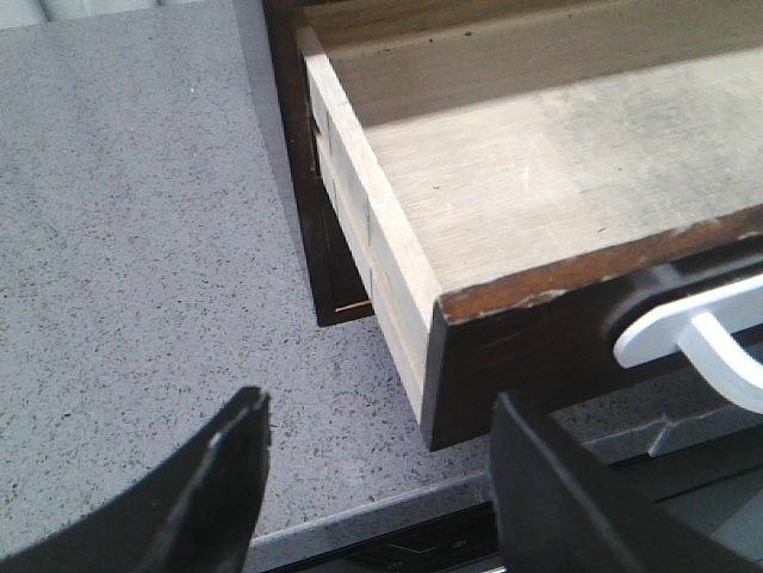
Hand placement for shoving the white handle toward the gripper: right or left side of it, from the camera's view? Right.
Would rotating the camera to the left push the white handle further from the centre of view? Yes.
